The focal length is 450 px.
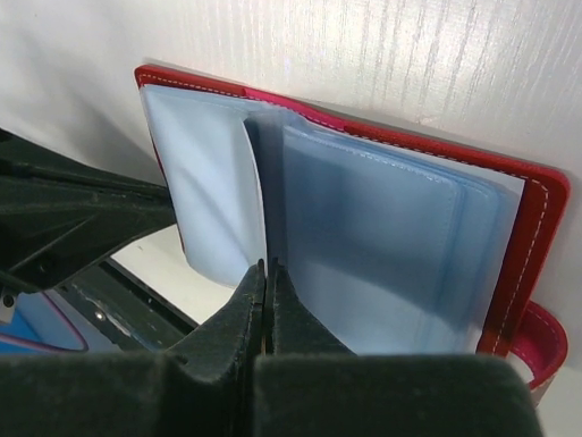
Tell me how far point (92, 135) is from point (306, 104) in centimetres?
15.7

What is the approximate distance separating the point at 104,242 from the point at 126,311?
189mm

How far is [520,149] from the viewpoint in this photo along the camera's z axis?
10.4 cm

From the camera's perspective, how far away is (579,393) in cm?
12.9

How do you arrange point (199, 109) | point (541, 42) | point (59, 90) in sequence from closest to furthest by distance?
point (541, 42) → point (199, 109) → point (59, 90)

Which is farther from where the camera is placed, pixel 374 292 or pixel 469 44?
pixel 374 292

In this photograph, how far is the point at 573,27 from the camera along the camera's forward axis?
0.086 metres

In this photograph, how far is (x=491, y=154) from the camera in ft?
0.356

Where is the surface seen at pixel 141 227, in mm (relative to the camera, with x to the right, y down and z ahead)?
(-70, 4, 207)

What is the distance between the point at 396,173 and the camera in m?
0.121

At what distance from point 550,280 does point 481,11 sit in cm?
7.0

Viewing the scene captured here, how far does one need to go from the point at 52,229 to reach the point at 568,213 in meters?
0.193

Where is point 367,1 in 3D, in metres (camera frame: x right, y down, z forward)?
(0.019, -0.054, 0.110)

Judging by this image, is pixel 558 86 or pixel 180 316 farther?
pixel 180 316

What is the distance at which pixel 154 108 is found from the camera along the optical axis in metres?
0.175

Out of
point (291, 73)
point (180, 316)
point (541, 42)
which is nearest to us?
point (541, 42)

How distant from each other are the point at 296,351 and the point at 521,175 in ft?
0.223

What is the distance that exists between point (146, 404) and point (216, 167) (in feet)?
0.480

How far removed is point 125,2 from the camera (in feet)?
0.553

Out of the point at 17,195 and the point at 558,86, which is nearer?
the point at 558,86

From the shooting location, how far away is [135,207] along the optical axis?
0.195 metres

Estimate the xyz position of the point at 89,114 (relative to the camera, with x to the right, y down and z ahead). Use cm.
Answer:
(-10.8, -5.6, 23.5)

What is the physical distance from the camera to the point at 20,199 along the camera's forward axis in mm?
173
